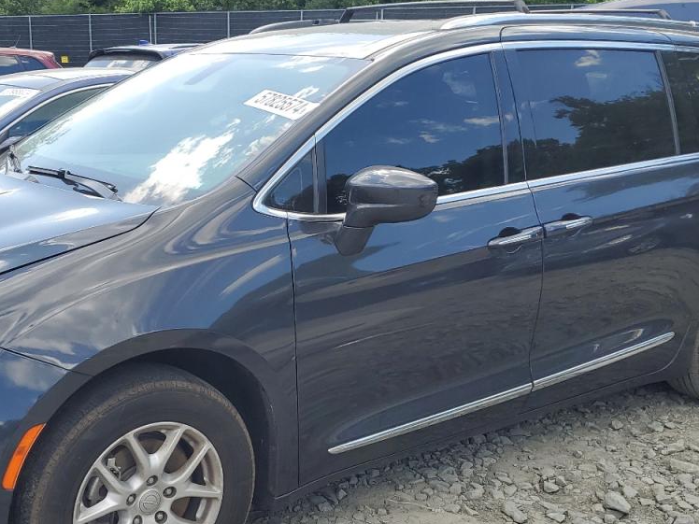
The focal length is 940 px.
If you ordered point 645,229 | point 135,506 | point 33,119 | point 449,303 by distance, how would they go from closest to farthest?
point 135,506 → point 449,303 → point 645,229 → point 33,119

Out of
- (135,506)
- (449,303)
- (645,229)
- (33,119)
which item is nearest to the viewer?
(135,506)

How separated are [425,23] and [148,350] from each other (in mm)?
1868

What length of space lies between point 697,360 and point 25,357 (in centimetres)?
324

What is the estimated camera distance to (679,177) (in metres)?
4.17

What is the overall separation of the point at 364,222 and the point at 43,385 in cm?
113

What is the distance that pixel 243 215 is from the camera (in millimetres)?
2919

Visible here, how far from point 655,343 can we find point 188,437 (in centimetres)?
233

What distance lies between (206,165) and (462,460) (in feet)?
5.81

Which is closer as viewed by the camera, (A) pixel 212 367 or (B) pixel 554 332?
(A) pixel 212 367

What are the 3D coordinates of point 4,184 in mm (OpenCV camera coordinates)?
(-1263, -285, 3352)

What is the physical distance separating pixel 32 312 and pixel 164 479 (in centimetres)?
64

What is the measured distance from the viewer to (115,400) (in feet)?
8.46

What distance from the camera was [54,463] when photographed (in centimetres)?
249

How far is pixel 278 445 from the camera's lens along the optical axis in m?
3.00

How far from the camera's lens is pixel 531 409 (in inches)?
151

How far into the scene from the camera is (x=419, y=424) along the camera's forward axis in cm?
339

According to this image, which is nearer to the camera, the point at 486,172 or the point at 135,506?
the point at 135,506

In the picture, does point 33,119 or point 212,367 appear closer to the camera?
point 212,367

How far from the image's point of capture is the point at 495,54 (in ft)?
11.9

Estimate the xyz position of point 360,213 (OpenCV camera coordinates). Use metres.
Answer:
(0.03, -0.15, 3.00)

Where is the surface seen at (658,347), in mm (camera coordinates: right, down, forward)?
(1350, 380, 4255)

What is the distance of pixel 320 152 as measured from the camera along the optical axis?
311cm
